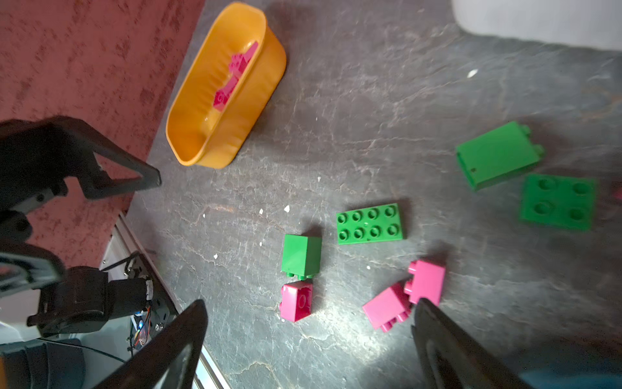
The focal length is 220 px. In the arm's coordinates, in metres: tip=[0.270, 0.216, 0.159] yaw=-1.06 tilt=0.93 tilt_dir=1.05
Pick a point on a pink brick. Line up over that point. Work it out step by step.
Pink brick: pixel (425, 281)
Spot straight below the gripper: (390, 283)
Offset right in the image: about 0.035 m
Offset up in the image: about 0.006 m
Image right, in the arm's axes = (cos(yaw), sin(yaw)) = (cos(-1.06), sin(-1.06)) = (0.489, -0.872)
Image up, in the arm's axes = (-sin(yaw), cos(yaw)) = (0.872, 0.489)
Move = offset right * image right + offset up * image up = 0.035 * (0.489, -0.872) + 0.006 * (0.872, 0.489) = (0.022, -0.028) m
New position = tip + move = (0.270, 0.216) + (0.022, -0.028) = (0.292, 0.188) m
Distance to move = sqrt(0.022^2 + (-0.028)^2) = 0.036 m
Already lined up (within 0.02 m)? 0.036 >= 0.02, so no
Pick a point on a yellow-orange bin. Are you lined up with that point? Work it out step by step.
Yellow-orange bin: pixel (236, 135)
Spot straight below the gripper: (390, 283)
Offset right in the image: about -0.206 m
Offset up in the image: about 0.198 m
Image right, in the arm's axes = (cos(yaw), sin(yaw)) = (cos(-1.06), sin(-1.06)) = (0.489, -0.872)
Image up, in the arm's axes = (-sin(yaw), cos(yaw)) = (0.872, 0.489)
Move = offset right * image right + offset up * image up = -0.206 * (0.489, -0.872) + 0.198 * (0.872, 0.489) = (0.072, 0.276) m
New position = tip + move = (0.270, 0.216) + (0.072, 0.276) = (0.342, 0.492) m
Distance to move = sqrt(0.072^2 + 0.276^2) = 0.285 m
Lined up (within 0.02 m)? 0.285 >= 0.02, so no
